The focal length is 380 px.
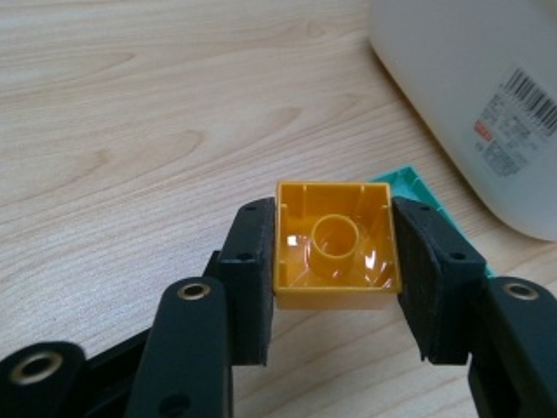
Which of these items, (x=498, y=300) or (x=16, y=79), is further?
(x=16, y=79)

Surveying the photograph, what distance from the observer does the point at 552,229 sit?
5.65 inches

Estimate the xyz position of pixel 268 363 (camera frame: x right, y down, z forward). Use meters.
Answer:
(-0.003, 0.053, 0.130)

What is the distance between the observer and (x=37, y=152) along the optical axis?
0.165 meters

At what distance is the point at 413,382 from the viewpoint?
0.130 metres

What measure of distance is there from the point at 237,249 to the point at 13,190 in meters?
0.124

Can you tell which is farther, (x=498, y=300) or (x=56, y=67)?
(x=56, y=67)

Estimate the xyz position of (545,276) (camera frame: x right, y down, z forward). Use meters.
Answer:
(0.115, 0.029, 0.156)

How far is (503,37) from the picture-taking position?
0.126 metres

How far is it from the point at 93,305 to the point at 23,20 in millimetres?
168

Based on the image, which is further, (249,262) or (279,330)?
(279,330)

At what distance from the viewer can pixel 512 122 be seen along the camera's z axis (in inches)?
5.18

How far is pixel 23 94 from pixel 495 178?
0.212 metres

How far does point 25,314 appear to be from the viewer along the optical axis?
0.431 feet

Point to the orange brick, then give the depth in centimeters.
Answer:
[336, 244], 10.6 centimeters

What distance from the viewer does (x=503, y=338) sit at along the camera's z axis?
6.0 cm

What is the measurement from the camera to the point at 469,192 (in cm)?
17.5

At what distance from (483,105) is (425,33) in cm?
4.4
